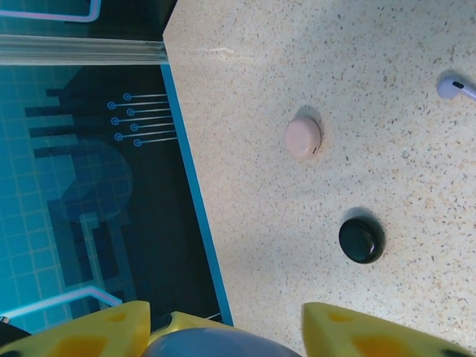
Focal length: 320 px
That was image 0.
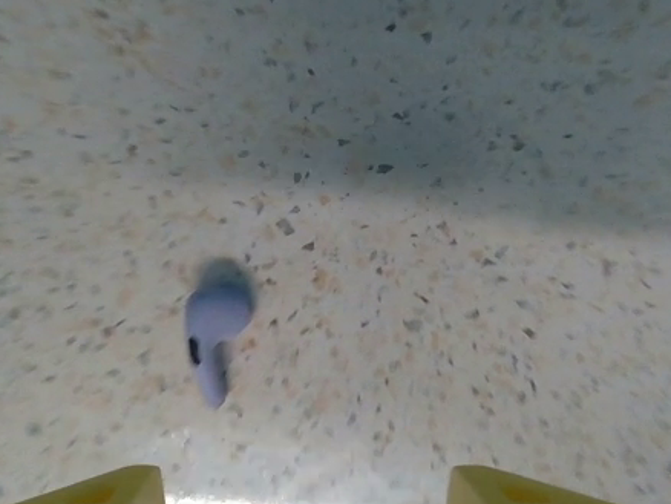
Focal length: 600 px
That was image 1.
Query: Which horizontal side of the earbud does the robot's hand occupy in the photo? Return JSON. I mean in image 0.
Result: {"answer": "left"}
